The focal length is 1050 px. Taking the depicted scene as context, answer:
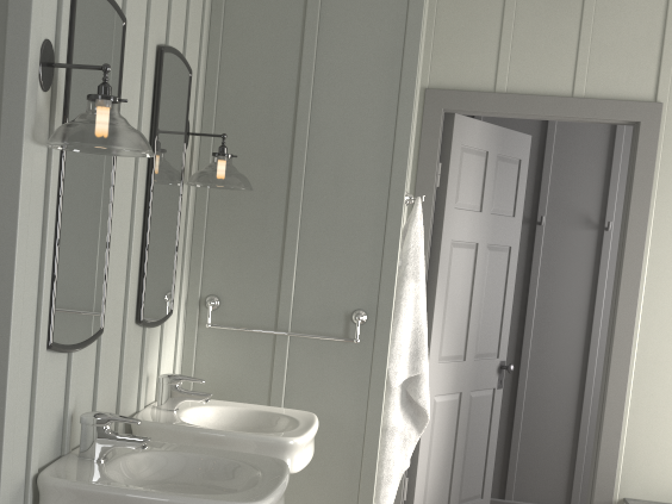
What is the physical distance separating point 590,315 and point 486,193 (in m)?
1.30

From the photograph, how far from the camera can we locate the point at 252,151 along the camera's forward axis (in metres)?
3.88

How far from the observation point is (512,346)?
20.1 ft

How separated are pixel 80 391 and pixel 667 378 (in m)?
2.99

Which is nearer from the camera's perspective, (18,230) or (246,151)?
(18,230)

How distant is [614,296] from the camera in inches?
190

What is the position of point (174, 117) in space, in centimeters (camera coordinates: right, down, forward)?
(-52, -43, 338)

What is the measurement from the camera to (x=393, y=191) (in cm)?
384

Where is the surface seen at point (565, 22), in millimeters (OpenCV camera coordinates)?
(984, -989, 4806)

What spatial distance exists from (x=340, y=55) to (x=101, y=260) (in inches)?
58.7

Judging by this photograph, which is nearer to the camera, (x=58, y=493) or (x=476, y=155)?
(x=58, y=493)

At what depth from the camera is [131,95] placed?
2926mm

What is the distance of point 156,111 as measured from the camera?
3.15 metres

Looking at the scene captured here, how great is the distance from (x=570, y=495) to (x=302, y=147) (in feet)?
10.5

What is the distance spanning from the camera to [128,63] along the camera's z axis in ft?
9.40

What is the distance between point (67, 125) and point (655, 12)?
10.9 feet

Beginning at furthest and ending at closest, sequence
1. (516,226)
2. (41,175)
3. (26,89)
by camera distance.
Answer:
(516,226)
(41,175)
(26,89)

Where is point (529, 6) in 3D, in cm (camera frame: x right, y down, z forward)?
(83, -106, 482)

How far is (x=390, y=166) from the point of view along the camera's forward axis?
384 cm

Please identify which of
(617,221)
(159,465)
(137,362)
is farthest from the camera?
(617,221)

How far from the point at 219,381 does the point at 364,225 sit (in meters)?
0.78

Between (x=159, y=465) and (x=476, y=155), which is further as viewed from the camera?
(x=476, y=155)

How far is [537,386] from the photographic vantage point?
6113 mm
